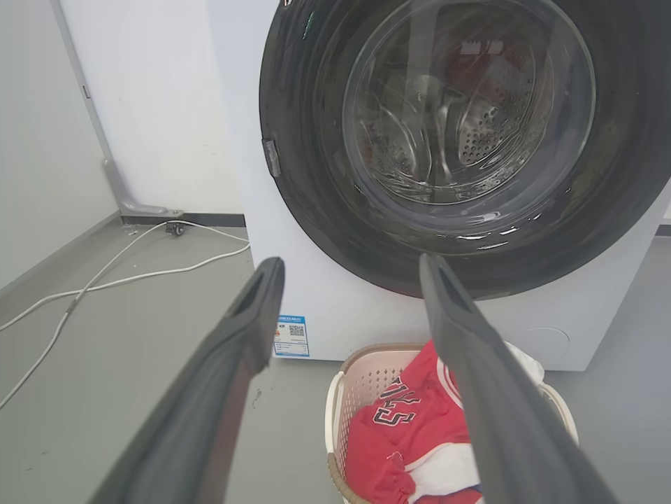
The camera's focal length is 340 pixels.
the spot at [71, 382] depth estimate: 74 cm
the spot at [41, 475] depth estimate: 58 cm
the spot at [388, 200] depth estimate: 50 cm
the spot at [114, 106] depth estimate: 109 cm
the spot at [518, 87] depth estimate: 41 cm
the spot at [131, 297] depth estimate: 96 cm
